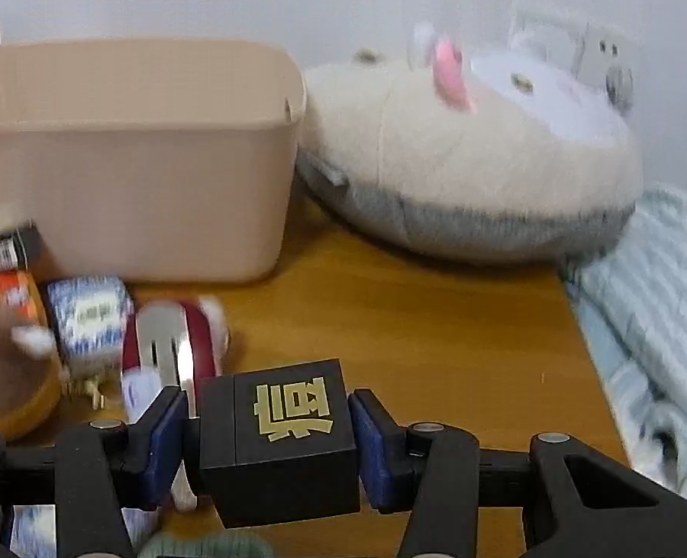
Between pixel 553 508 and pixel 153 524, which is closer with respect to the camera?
pixel 553 508

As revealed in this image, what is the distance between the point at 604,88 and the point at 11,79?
0.625 m

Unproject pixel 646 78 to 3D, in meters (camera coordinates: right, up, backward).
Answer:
(0.375, 0.237, -0.594)

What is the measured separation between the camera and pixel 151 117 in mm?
465

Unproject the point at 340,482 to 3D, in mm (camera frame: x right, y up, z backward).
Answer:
(0, -47, -127)

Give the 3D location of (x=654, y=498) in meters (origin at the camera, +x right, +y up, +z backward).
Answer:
(0.047, -0.032, -0.071)

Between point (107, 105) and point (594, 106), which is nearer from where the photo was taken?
point (594, 106)

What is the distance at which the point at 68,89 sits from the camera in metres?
0.437

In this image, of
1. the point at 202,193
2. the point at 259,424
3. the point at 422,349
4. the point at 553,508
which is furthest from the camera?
the point at 422,349

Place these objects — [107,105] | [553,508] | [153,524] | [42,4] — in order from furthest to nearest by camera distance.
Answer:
[42,4], [107,105], [153,524], [553,508]

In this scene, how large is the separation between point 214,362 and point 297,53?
1.425 ft

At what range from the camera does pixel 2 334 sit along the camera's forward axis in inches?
8.12

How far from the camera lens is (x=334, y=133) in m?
0.392

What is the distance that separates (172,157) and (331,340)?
14.1cm

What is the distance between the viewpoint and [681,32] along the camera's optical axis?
55.8 cm

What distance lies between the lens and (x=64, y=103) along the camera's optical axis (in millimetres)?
443

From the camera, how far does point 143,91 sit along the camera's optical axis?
1.483 feet

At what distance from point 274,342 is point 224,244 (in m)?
0.066

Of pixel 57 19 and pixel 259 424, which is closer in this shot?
pixel 259 424

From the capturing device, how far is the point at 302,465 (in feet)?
0.400

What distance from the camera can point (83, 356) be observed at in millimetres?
271
